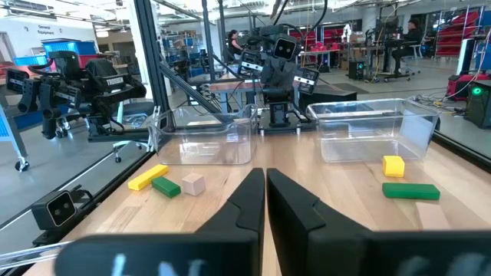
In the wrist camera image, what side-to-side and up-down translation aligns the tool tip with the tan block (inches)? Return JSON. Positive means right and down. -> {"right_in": -4.1, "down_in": 7.1}
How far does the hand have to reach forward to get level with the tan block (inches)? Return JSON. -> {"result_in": 11.5}
